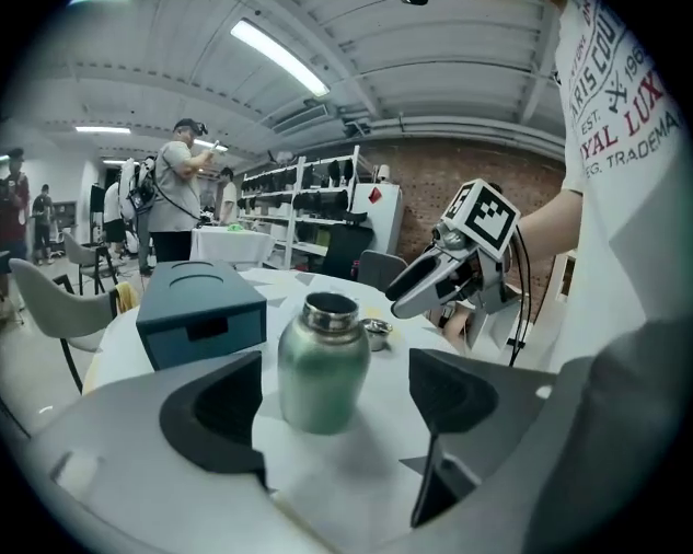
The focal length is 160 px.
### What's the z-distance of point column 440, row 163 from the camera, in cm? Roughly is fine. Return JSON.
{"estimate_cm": 184}

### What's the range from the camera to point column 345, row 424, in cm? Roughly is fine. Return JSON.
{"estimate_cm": 12}

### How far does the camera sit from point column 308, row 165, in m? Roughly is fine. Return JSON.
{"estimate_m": 2.17}

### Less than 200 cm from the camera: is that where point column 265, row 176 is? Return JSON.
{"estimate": false}

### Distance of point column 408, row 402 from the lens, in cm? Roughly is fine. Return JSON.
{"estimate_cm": 16}

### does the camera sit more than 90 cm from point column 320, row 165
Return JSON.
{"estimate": true}

